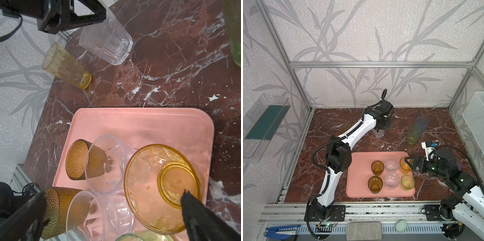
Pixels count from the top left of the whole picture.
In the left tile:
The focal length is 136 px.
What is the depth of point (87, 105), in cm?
44.7
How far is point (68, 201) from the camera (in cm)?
24.7
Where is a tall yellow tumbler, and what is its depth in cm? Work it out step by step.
Location: (68, 66)
Edge pixels: (62, 79), (73, 58)
Size in the image = √((73 − 62)² + (79 − 58)²) = 24 px
Physical size ≈ 7.2 cm
Distance from the camera = focal length × physical size / size in the image = 136 × 7.2 / 24 = 40.8 cm
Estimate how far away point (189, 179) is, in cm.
20.5
